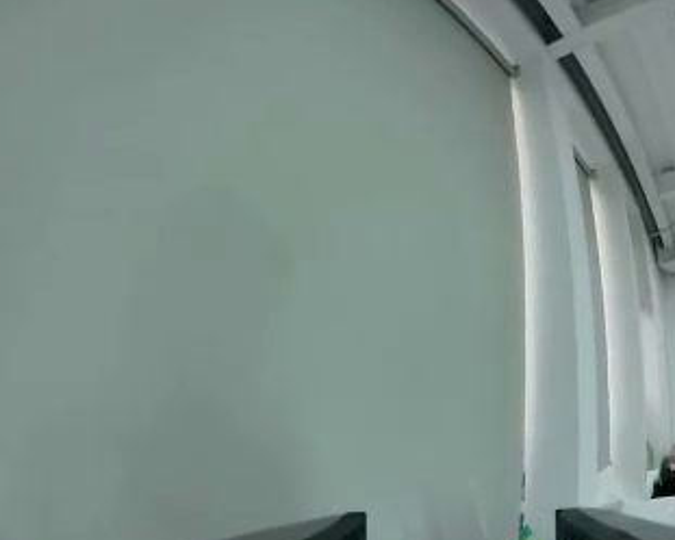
The surface at column 508, row 228 sits 1.04 meters from the camera.
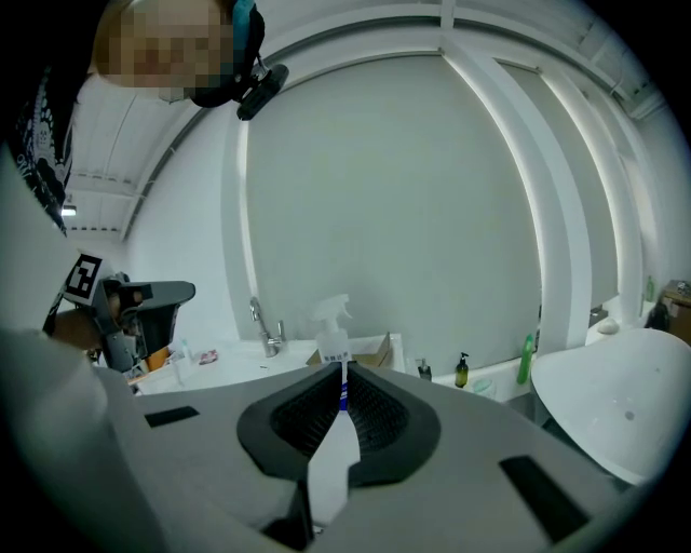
The surface at column 246, row 243 sits 0.87 meters from the camera.
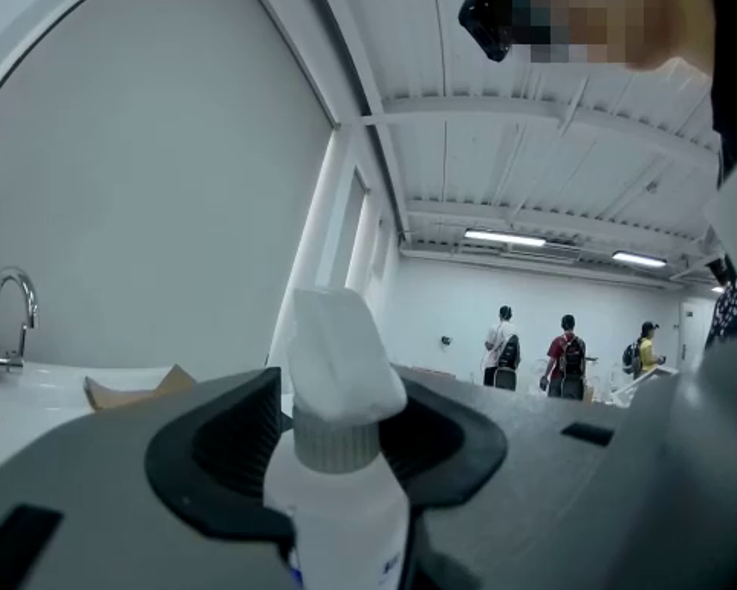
The surface at column 312, row 197 sits 1.46 meters from the camera.
